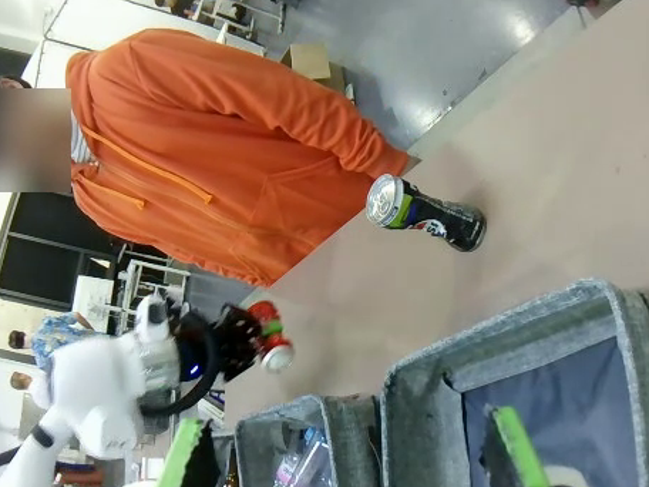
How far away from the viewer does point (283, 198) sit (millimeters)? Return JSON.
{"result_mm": 976}
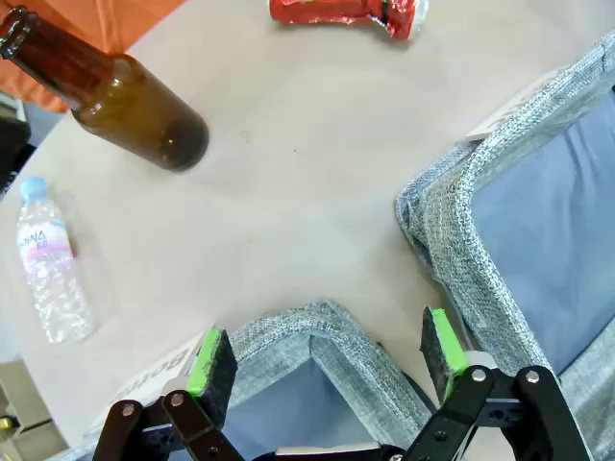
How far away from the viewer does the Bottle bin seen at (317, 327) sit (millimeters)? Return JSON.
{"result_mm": 171}
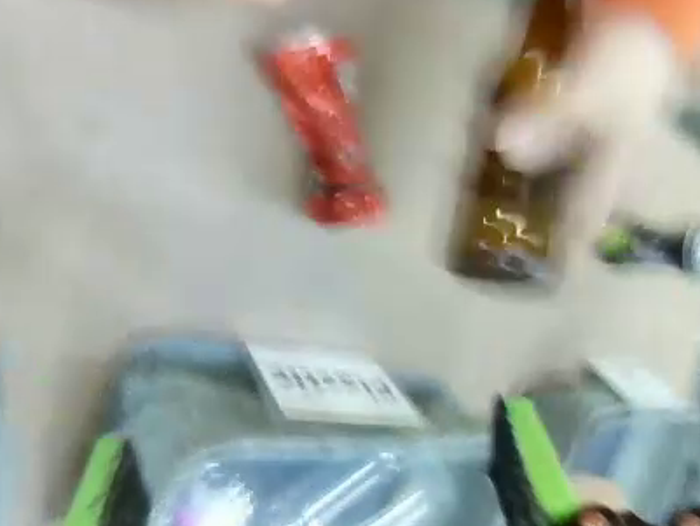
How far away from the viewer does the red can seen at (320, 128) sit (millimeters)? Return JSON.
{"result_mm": 366}
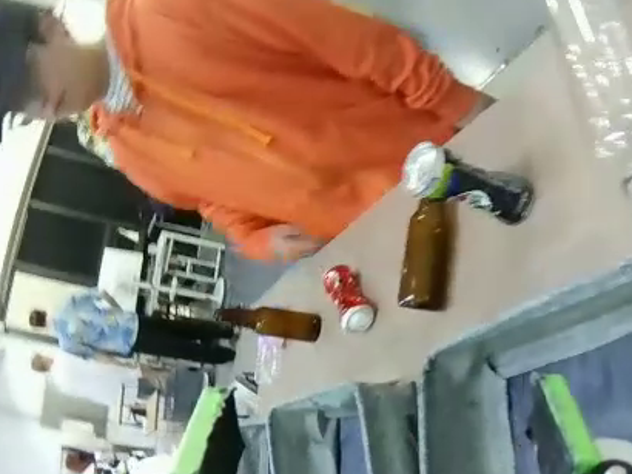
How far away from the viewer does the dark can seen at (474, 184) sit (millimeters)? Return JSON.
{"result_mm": 530}
